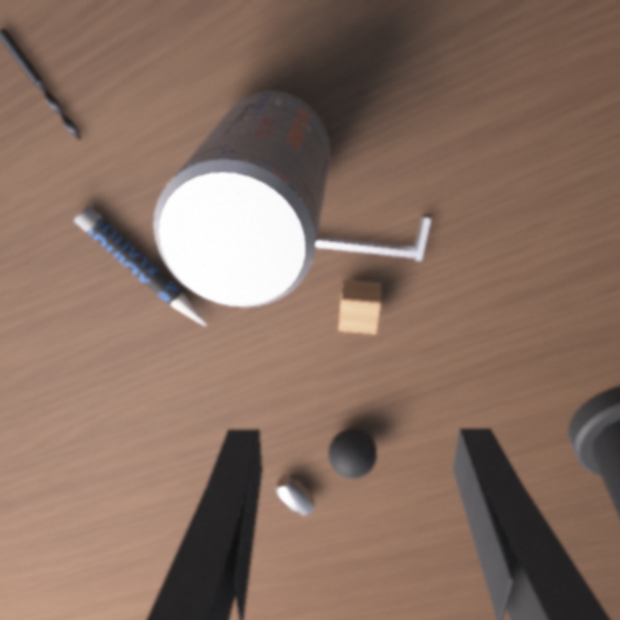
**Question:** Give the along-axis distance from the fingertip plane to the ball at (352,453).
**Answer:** around 8 inches

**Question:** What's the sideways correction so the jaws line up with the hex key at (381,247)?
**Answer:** right 1 inch

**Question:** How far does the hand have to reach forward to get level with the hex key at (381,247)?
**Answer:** around 9 inches

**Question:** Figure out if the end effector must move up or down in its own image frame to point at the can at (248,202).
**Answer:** up

